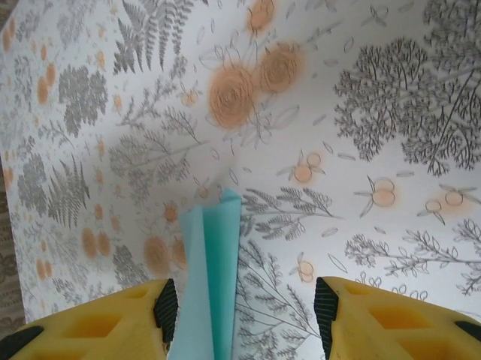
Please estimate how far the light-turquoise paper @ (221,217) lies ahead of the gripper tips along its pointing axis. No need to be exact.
0.12 meters

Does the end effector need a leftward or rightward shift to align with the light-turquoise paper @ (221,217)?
left

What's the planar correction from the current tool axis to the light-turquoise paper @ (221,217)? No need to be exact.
left by 0.02 meters, then down by 0.05 meters

